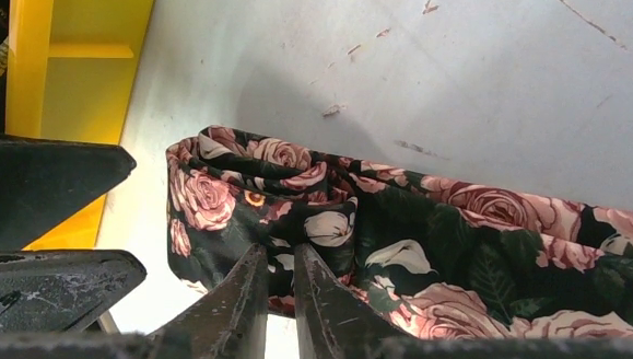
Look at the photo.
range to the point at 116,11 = 7.8 inches
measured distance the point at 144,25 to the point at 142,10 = 0.4 inches
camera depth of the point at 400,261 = 5.2 inches
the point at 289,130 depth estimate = 6.7 inches
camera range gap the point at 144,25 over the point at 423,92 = 3.2 inches
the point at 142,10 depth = 8.2 inches
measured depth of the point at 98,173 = 7.8 inches
